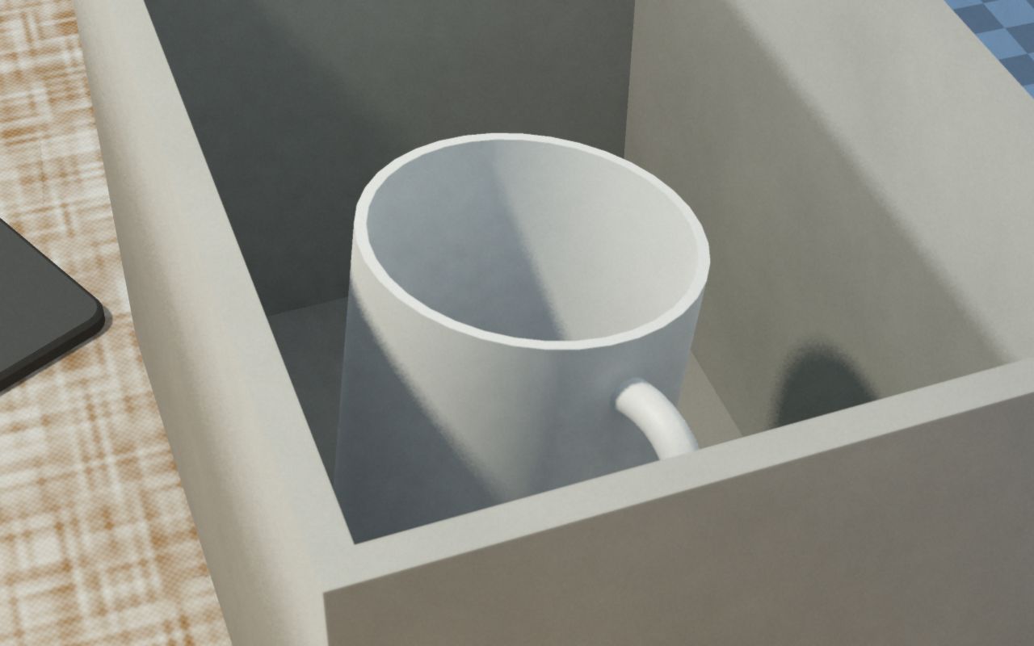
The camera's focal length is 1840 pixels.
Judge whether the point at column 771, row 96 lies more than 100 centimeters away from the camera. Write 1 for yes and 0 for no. 0
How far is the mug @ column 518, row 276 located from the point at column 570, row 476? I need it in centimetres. Roughly 8.7 centimeters
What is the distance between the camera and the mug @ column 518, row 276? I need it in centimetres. Roughly 53.2 centimeters
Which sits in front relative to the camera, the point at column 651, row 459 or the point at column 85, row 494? The point at column 651, row 459
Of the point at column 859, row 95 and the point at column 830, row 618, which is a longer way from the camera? The point at column 859, row 95
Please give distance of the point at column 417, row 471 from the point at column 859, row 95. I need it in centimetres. Roughly 16.0 centimeters
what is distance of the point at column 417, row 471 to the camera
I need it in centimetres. Roughly 46.9 centimeters
